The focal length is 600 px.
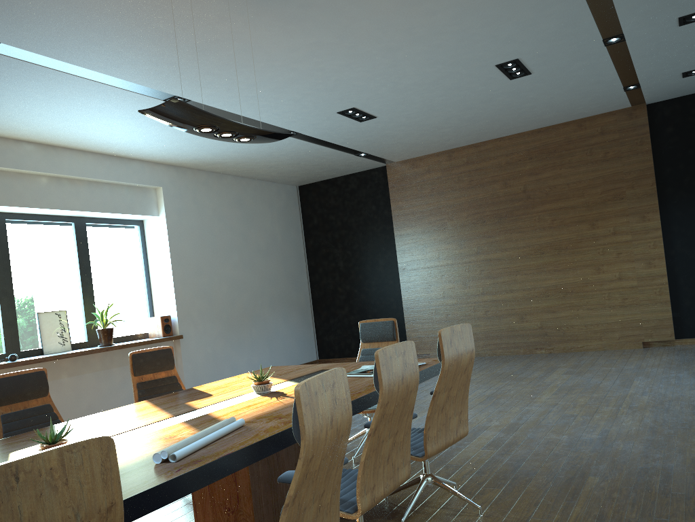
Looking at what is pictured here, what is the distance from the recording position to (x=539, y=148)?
993 centimetres

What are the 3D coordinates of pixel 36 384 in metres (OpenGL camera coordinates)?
(-2.16, -0.66, -4.18)

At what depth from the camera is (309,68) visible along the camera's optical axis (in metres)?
6.16

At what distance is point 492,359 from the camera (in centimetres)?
1012

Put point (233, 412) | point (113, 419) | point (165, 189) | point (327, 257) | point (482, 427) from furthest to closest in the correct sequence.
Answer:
point (327, 257) > point (165, 189) > point (482, 427) > point (113, 419) > point (233, 412)

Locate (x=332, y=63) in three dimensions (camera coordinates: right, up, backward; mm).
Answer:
(-148, 2280, -6094)

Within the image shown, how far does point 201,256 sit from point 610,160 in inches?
263

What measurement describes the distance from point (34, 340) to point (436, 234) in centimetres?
667

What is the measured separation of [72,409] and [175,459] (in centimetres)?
608

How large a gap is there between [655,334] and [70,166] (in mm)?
8786

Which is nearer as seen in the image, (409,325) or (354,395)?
(354,395)

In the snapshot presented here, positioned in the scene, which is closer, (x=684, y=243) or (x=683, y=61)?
(x=683, y=61)

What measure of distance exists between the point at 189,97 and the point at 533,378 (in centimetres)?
542

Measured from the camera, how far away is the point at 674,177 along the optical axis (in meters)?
9.07

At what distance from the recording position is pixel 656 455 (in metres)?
4.23

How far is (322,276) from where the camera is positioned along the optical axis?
12292 mm

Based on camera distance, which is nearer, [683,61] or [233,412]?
[233,412]

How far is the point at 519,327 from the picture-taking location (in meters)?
10.2

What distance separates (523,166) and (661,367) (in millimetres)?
4065

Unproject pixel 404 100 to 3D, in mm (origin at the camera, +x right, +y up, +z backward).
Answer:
(725, 2372, -7602)

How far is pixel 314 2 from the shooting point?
15.7 ft

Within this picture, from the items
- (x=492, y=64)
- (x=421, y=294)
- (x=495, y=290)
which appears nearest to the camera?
(x=492, y=64)

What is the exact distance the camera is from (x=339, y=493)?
2.33 m
